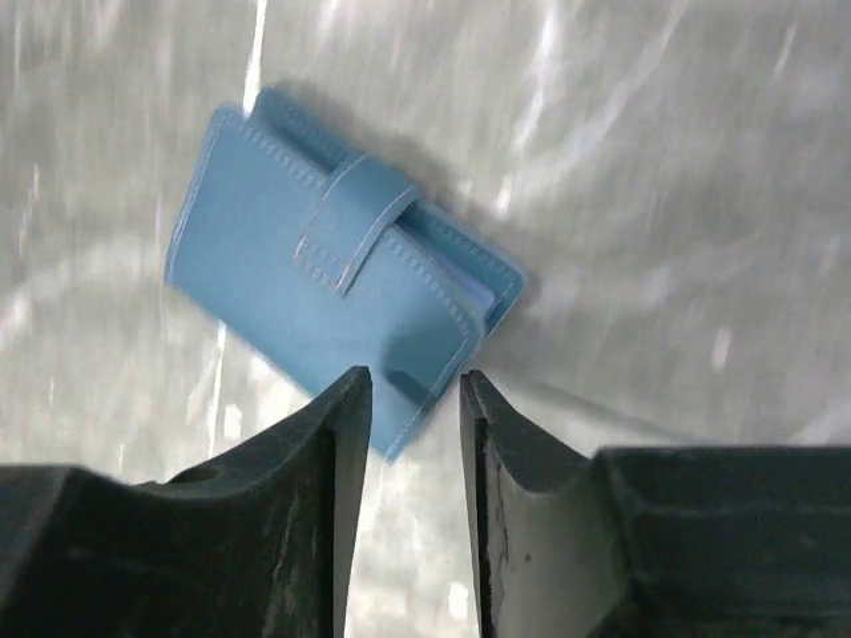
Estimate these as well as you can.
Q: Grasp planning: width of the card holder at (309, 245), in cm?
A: 10.0 centimetres
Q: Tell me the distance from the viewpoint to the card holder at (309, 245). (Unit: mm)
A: 149 millimetres
